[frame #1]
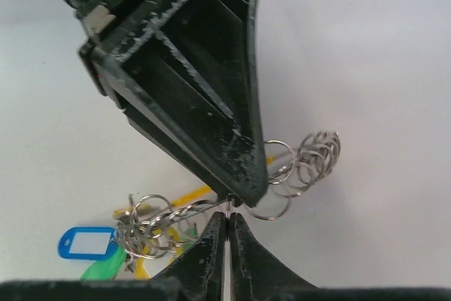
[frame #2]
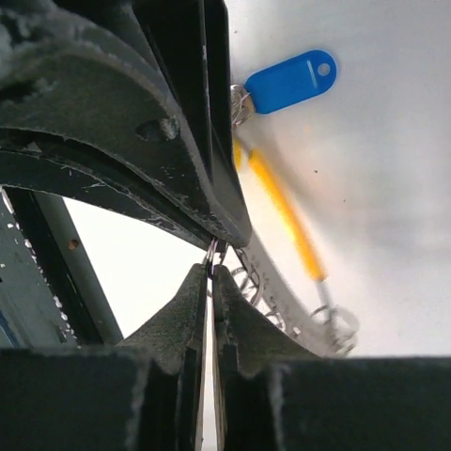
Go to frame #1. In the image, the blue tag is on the left.
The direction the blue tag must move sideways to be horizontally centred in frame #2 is left.
